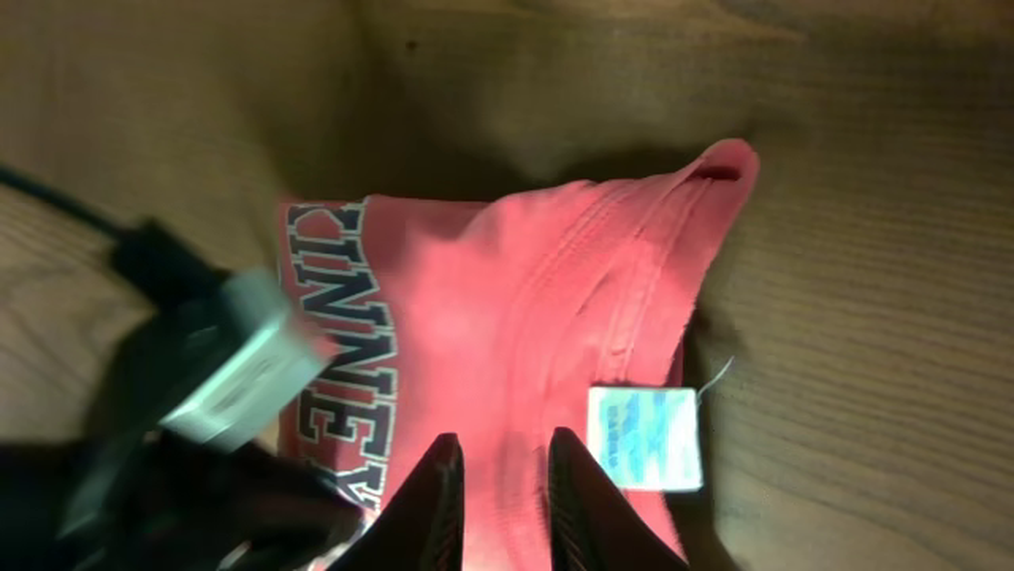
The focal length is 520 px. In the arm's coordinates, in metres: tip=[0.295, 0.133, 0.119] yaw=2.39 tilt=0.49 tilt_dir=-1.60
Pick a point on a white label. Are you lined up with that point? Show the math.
White label: pixel (642, 419)
Spot straight below the gripper: (585, 374)
Gap right in the picture ≈ 0.019 m
Gap up in the picture ≈ -0.012 m
Picture right, in the arm's axes = (cos(yaw), sin(yaw)) = (cos(2.39), sin(2.39)) = (-0.731, 0.683)
Picture up, in the arm's axes = (-sin(yaw), cos(yaw)) = (-0.683, -0.731)
Move = gap right × picture right + gap up × picture up = 0.019 × (-0.731, 0.683) + (-0.012) × (-0.683, -0.731) = (-0.006, 0.022) m
Target = tip + move = (0.295, 0.133) + (-0.006, 0.022) = (0.289, 0.155) m
Length of the move = √((-0.006)² + 0.022²) = 0.023 m
Lined up (within 0.02 m)? 0.023 ≥ 0.02, so no
